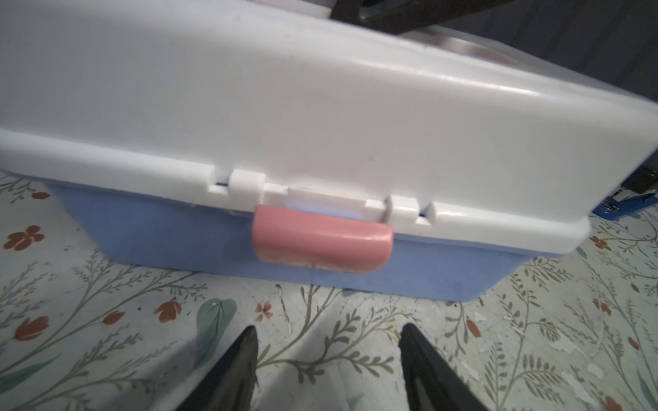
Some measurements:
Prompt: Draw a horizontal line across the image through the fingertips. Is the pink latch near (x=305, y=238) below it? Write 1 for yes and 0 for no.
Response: 0

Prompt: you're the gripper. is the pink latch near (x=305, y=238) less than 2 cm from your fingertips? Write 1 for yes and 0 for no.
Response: 0

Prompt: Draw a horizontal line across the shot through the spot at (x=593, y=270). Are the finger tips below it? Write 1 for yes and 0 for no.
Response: 1

